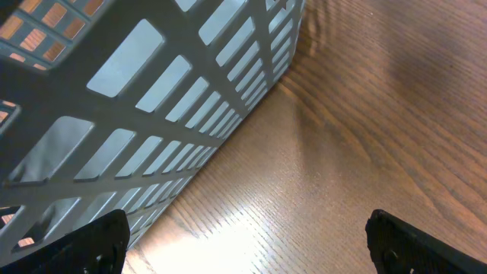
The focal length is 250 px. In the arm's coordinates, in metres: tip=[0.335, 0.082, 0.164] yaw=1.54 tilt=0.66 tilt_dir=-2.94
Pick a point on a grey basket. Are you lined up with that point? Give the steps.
Grey basket: pixel (142, 84)
Where the gripper would land, going straight down: (272, 198)
Error right in the image: about -0.030 m
Error up in the image: about 0.048 m
Image right, in the arm's axes = (cos(yaw), sin(yaw)) = (cos(1.54), sin(1.54)) = (0.031, 1.000)
Image up, in the arm's axes = (-sin(yaw), cos(yaw)) = (-1.000, 0.031)
Move = error right * image right + error up * image up = -0.030 * (0.031, 1.000) + 0.048 * (-1.000, 0.031) = (-0.049, -0.029) m
New position = tip + move = (0.335, 0.082) + (-0.049, -0.029) = (0.286, 0.053) m
Distance to move = sqrt((-0.049)^2 + (-0.029)^2) = 0.057 m
Lined up (within 0.02 m)? 0.057 >= 0.02, so no
